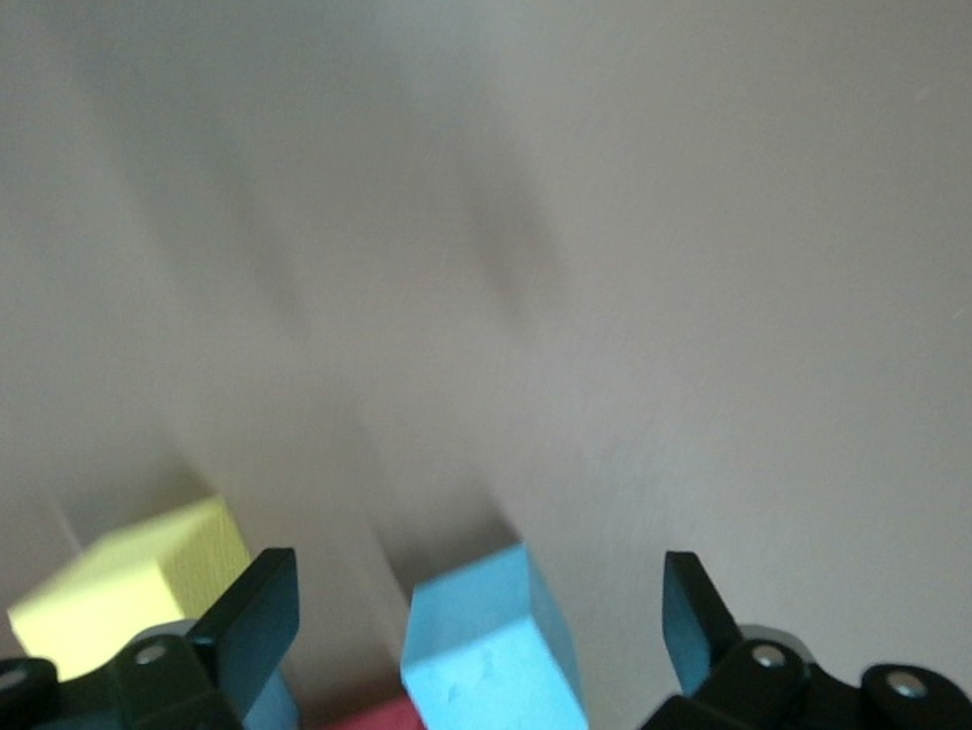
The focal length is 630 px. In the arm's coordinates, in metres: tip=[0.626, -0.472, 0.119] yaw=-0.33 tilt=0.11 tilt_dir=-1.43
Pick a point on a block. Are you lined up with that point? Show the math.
Block: at (487, 664)
Going straight down, the gripper lands at: (483, 436)
Offset right in the picture ≈ 0.000 m
Offset up in the picture ≈ -0.069 m
Picture right, in the arm's axes = (cos(yaw), sin(yaw)) = (cos(-0.33), sin(-0.33)) = (0.946, -0.324)
Picture up, in the arm's axes = (-sin(yaw), cos(yaw)) = (0.324, 0.946)
Move = offset right × picture right + offset up × picture up = 0.000 × (0.946, -0.324) + (-0.069) × (0.324, 0.946) = (-0.022, -0.065) m
Target = tip + move = (0.626, -0.472) + (-0.022, -0.065) = (0.604, -0.537) m
Length of the move = √((-0.022)² + (-0.065)²) = 0.069 m
Lined up (within 0.02 m)? 0.069 ≥ 0.02, so no
